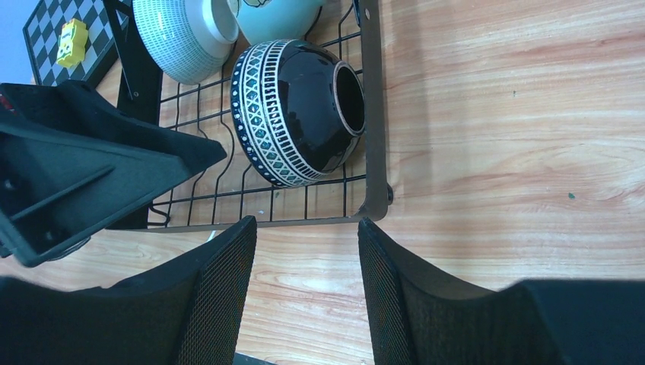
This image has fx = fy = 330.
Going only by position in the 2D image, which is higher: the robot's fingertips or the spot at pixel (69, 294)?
The robot's fingertips are higher in the 2D image.
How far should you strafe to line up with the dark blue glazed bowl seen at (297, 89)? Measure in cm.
About 0.8 cm left, I think.
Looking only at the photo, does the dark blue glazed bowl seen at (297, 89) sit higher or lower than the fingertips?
The dark blue glazed bowl seen at (297, 89) is higher in the photo.
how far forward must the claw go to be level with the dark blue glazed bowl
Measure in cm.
Around 9.0 cm forward.
